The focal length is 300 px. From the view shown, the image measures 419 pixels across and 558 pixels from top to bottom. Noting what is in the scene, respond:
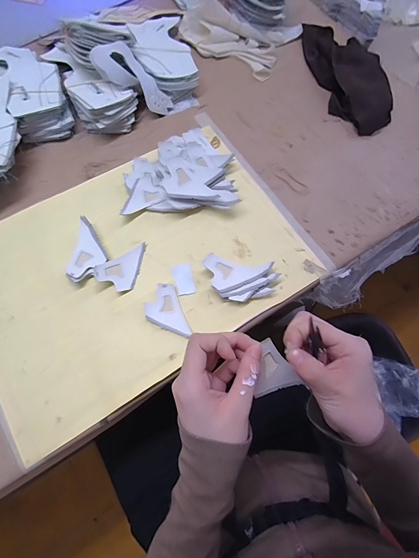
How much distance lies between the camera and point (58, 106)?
452 mm

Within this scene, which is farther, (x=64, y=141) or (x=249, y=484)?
(x=64, y=141)

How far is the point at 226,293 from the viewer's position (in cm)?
39.4

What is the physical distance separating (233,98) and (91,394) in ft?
1.684

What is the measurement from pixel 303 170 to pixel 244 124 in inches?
5.11

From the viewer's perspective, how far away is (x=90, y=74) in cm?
46.3

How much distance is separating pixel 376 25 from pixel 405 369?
75.7 centimetres

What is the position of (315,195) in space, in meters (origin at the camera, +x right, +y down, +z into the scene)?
(0.164, -0.128, 0.462)

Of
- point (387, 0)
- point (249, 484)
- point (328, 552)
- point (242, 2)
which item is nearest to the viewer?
point (328, 552)

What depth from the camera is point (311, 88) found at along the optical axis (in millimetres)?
543

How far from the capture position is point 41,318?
39.1 cm

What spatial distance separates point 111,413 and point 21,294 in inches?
7.85

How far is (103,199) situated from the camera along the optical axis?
1.452ft

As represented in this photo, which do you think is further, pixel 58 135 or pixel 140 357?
pixel 58 135

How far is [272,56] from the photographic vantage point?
0.551 m

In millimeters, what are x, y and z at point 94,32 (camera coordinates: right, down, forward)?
(-173, -372, 449)

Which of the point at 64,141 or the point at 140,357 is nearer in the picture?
the point at 140,357

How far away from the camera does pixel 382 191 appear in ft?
1.530

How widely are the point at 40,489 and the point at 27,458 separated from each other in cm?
77.3

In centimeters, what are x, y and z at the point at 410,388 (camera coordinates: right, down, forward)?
(49.1, 26.7, 73.1)

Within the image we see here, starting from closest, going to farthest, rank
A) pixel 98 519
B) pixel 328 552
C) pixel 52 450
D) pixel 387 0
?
pixel 328 552 < pixel 52 450 < pixel 387 0 < pixel 98 519

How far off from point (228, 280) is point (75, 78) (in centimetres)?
39.6

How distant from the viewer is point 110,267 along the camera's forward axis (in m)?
0.401
